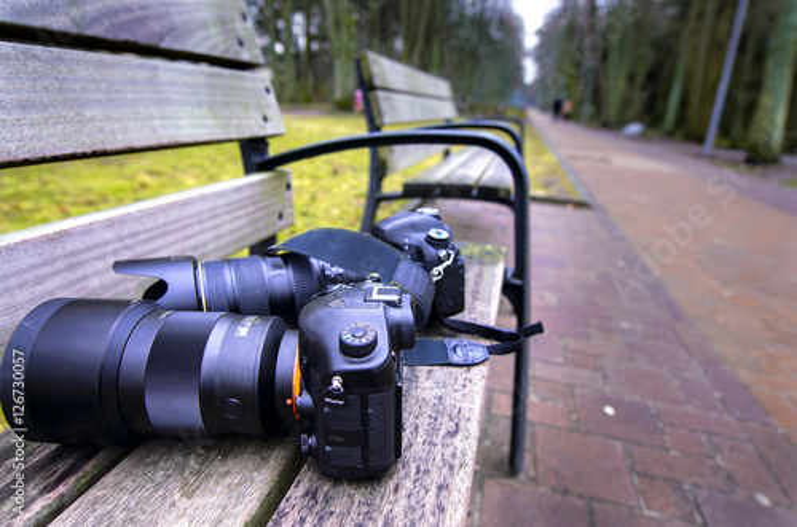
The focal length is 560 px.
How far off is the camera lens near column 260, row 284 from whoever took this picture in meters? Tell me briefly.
About 0.465m from the camera.
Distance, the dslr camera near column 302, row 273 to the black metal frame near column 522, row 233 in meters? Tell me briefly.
Around 0.339m.
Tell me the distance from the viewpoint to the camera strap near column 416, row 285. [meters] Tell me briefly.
Somewhere near 0.461m.
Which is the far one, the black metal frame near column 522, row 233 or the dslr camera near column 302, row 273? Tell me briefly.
That's the black metal frame.
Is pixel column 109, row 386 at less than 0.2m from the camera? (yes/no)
no
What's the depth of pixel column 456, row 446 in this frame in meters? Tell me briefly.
It's 0.405m away.
